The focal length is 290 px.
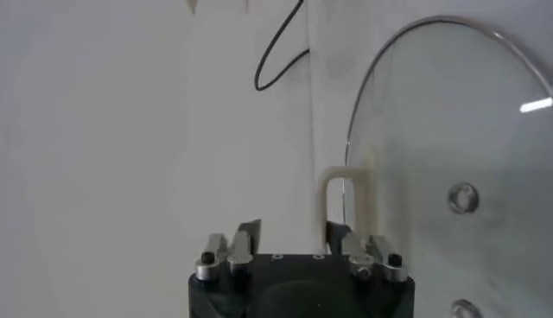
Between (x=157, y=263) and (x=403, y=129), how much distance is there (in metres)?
0.54

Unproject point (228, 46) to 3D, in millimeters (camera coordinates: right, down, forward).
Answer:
(-104, -241, 599)

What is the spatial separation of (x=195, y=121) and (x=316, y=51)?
10.95 inches

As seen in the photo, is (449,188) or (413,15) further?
(413,15)

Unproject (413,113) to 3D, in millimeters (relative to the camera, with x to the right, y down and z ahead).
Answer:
(93, -32, 194)

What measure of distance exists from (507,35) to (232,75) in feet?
1.73

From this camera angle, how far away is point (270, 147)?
0.60 meters

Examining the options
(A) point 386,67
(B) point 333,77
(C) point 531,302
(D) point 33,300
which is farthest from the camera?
(D) point 33,300

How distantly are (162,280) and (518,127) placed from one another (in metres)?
0.61

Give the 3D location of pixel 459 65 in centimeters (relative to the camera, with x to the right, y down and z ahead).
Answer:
(9.7, -5.1, 15.1)

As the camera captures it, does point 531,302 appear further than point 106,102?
No

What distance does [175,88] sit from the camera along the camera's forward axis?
0.59 metres

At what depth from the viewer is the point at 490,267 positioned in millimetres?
137

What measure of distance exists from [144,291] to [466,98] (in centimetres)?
62.6

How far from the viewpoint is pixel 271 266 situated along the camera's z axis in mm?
159

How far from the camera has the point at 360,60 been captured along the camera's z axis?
0.30 metres

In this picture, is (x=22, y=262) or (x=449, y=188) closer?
(x=449, y=188)

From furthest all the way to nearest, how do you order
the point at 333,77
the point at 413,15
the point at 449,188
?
the point at 333,77 > the point at 413,15 > the point at 449,188

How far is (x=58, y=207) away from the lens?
565 millimetres

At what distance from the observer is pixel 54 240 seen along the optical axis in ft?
1.84

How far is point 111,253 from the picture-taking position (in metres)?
0.56

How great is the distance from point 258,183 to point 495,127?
486mm

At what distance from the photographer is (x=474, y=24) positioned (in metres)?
0.14
